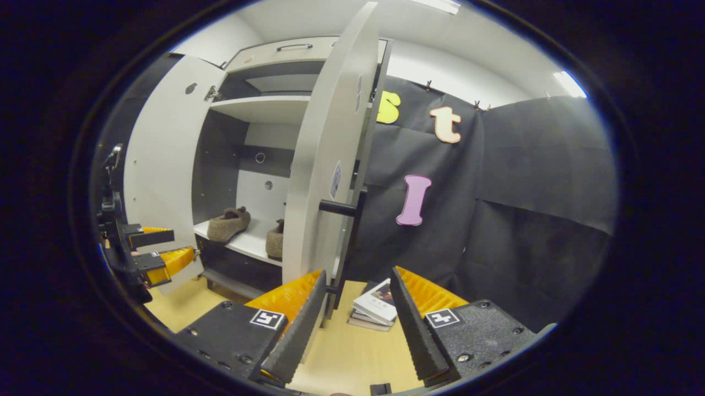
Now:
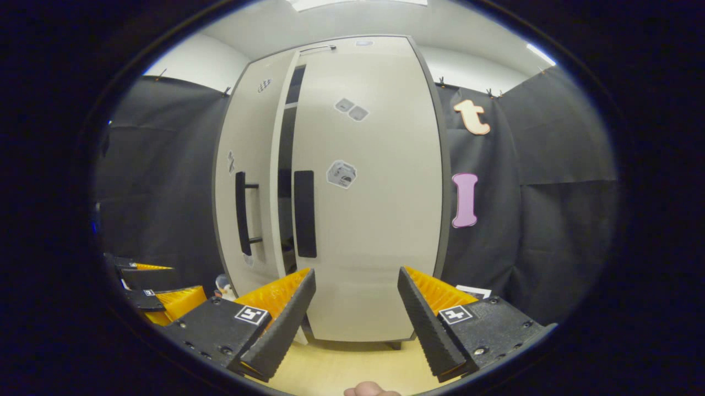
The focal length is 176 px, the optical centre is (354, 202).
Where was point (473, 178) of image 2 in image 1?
[427, 182]
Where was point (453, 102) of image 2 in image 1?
[431, 106]
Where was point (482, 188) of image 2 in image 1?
[435, 193]
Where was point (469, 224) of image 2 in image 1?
[413, 223]
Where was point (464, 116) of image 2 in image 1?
[437, 122]
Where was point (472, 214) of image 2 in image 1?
[418, 215]
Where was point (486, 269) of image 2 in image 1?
[425, 270]
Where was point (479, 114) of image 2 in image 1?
[454, 123]
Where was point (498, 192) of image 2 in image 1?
[450, 200]
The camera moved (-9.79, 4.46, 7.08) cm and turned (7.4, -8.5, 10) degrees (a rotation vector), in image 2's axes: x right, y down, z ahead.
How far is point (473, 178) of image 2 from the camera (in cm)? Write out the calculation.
Match in image 1: (427, 182)
Lens distortion: too large to triangulate
Depth ~ 65.6 cm
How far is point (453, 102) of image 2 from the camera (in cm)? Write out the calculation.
Match in image 1: (431, 106)
Lens distortion: too large to triangulate
Depth ~ 64.0 cm
